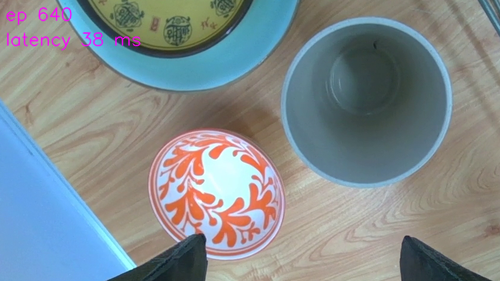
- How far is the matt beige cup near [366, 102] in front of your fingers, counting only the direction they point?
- about 0.185 metres
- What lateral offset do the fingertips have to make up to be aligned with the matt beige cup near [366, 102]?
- right 0.050 metres
